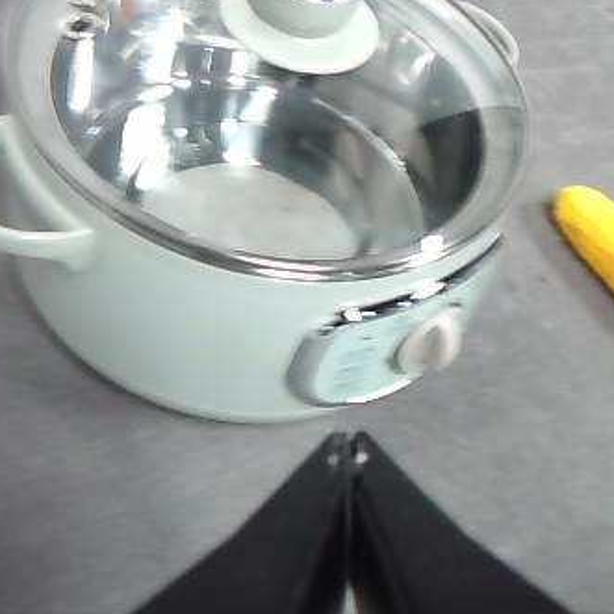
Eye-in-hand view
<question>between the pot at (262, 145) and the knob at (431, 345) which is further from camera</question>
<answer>pot</answer>
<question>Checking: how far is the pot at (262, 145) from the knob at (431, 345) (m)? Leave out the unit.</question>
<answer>0.195</answer>
